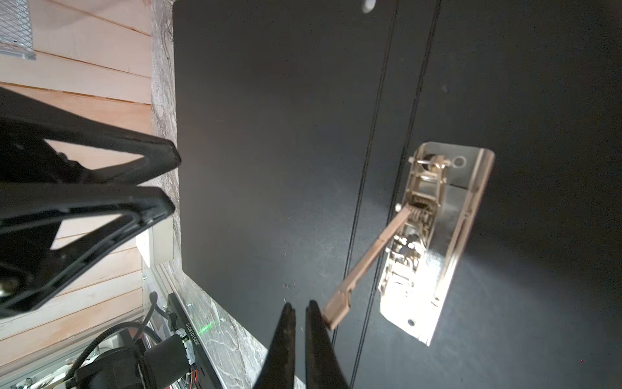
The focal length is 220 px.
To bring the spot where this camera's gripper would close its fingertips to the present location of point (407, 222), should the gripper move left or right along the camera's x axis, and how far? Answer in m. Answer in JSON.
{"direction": "right", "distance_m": 0.060}

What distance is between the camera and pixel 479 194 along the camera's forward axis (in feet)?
0.319

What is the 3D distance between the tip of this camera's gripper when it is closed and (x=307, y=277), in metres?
0.082

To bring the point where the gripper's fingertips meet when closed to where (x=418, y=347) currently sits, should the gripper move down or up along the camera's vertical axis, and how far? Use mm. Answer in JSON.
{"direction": "down", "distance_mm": 33}

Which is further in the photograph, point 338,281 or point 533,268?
point 338,281

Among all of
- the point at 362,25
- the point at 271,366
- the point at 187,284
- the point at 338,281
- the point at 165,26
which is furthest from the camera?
the point at 187,284

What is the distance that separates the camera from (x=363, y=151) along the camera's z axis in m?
0.131

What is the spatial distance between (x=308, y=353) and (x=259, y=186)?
0.498ft

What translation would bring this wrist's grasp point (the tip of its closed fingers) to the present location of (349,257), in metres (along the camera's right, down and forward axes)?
(0.036, -0.008, 0.053)

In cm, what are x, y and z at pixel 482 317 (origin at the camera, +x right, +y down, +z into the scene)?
(8.7, 5.5, 10.2)

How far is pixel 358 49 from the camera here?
4.97 inches

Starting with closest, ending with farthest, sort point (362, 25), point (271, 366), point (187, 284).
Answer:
1. point (271, 366)
2. point (362, 25)
3. point (187, 284)

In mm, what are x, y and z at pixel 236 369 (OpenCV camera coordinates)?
(-80, 219, 285)

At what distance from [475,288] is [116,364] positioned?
42.5 cm

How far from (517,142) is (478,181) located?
1.9 cm

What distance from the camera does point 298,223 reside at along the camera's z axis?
0.175 metres

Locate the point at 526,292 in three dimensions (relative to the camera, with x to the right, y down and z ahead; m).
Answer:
(0.096, 0.040, 0.091)

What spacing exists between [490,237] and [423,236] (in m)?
0.026

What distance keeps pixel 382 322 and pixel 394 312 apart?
12mm

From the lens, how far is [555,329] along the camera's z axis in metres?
0.087

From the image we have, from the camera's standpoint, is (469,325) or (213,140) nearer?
(469,325)

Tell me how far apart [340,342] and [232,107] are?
0.215 metres

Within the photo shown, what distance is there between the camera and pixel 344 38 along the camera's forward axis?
0.430ft

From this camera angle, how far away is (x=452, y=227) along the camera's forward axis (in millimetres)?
105

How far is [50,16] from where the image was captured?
0.324 m

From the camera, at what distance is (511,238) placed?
92 mm

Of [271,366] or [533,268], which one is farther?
[533,268]
